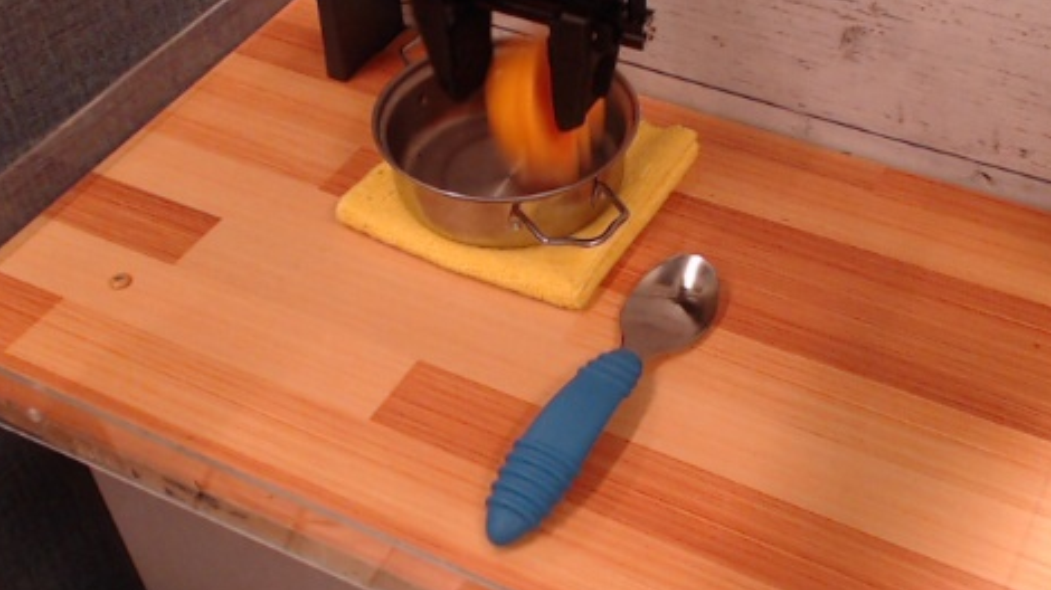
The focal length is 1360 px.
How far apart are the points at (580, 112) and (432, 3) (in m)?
0.063
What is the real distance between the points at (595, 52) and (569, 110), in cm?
2.8
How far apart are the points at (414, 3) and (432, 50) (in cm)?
1.9
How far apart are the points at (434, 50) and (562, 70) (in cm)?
5.3
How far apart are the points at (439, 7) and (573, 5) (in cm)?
5.2
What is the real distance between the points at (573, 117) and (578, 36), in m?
0.036
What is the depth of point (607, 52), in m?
0.481
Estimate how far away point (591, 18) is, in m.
0.444
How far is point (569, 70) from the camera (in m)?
0.462
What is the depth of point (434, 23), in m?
0.477
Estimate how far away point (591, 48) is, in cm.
45.2
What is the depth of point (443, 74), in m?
0.494
